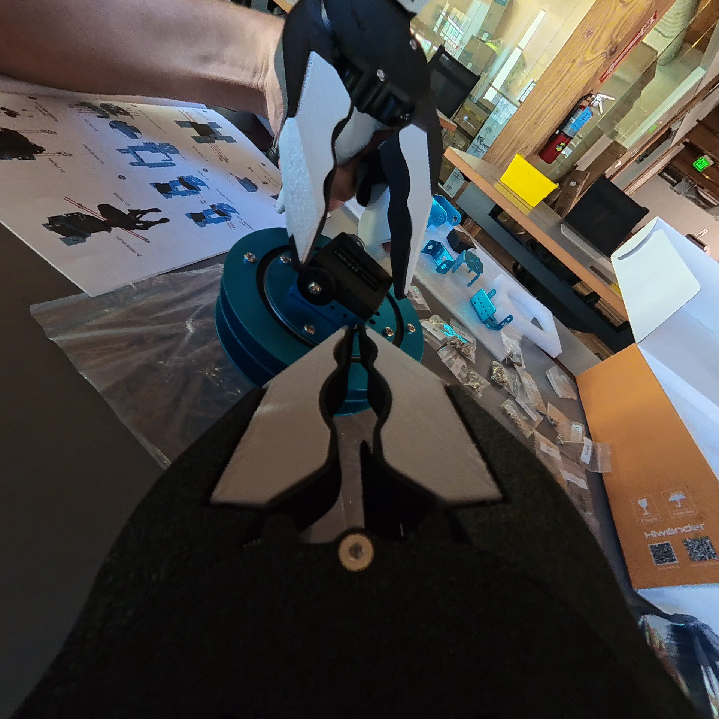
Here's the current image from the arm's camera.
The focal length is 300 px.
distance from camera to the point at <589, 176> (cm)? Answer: around 359.4 centimetres
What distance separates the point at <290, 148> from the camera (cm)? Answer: around 13.6 centimetres
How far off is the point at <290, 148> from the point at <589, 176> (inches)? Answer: around 192.8 inches
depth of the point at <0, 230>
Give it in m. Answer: around 0.181 metres
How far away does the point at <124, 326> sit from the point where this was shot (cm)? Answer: around 18.2 centimetres
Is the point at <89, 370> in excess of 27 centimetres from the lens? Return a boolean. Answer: false
